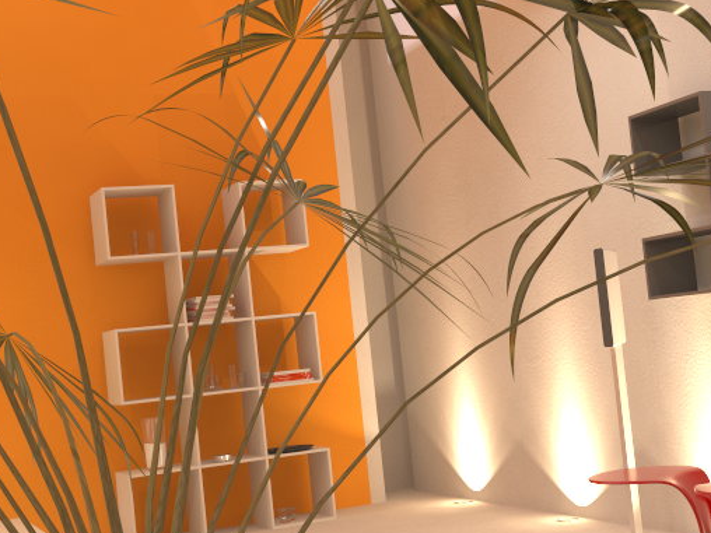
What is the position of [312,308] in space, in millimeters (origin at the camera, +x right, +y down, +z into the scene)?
(-264, 261, 7694)

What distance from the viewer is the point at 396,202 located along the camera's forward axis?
8.12 m

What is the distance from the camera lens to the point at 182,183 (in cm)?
746

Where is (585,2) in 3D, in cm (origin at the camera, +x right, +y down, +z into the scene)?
(32, -37, 172)

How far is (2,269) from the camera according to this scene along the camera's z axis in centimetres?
701

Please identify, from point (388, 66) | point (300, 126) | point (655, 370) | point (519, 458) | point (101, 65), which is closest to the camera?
point (300, 126)

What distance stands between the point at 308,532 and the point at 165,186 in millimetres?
2081

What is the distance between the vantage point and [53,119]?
7.21 meters

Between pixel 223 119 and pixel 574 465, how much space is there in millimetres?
2995

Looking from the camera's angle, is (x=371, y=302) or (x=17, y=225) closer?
(x=17, y=225)

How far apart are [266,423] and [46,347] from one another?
4.52 feet

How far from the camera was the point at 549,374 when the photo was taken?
256 inches

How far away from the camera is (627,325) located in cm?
582

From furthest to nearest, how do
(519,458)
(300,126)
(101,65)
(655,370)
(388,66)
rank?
1. (388,66)
2. (101,65)
3. (519,458)
4. (655,370)
5. (300,126)

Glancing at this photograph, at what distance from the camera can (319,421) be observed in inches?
301

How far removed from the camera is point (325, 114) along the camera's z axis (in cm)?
785

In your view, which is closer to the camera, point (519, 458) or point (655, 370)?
point (655, 370)

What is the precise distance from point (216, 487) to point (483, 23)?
311 centimetres

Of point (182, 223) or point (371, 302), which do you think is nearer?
point (182, 223)

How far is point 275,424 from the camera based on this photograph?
7.53 metres

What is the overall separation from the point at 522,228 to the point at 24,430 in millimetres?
5181

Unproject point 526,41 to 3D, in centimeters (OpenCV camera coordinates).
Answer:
(90, -118, 649)

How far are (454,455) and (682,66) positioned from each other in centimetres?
315
